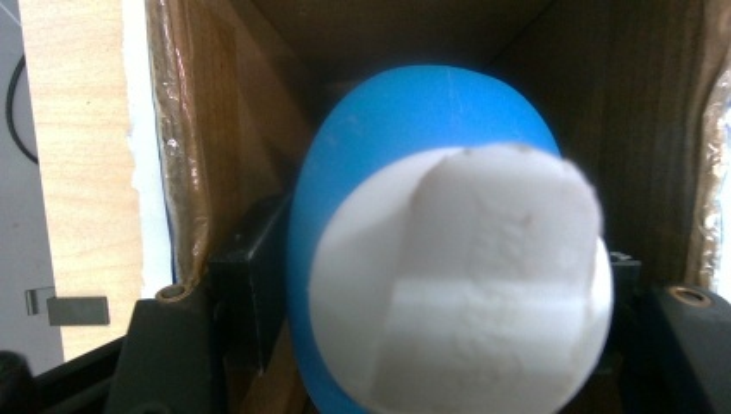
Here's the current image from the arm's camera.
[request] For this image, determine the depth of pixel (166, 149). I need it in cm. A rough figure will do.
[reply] Roughly 7 cm.
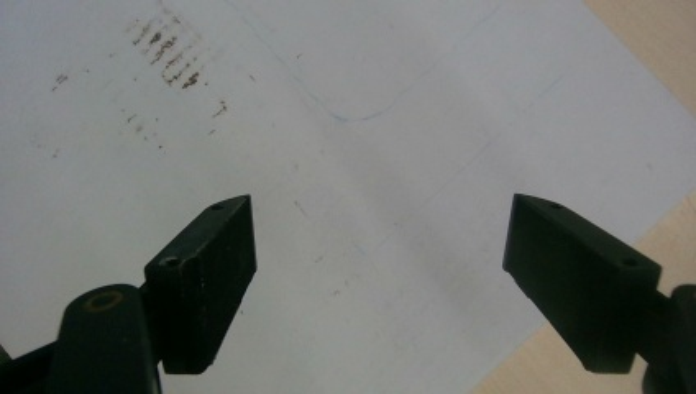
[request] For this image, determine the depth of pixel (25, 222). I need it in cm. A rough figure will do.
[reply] Roughly 27 cm.
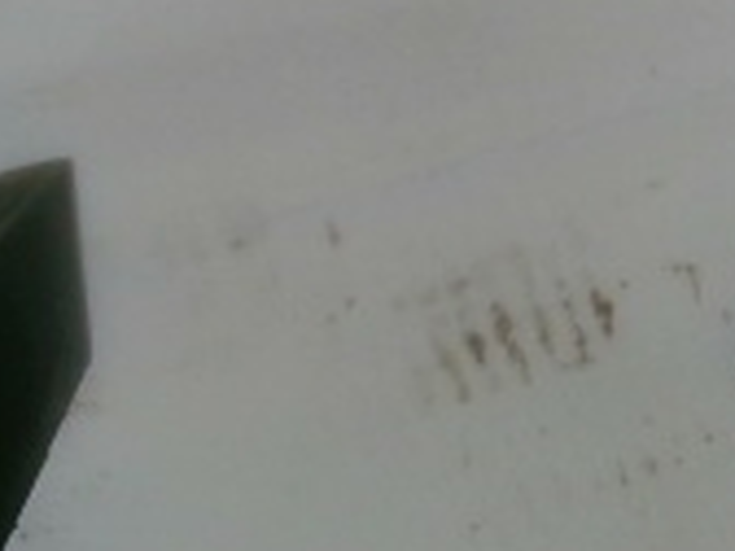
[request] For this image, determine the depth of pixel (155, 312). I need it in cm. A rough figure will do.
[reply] Roughly 31 cm.
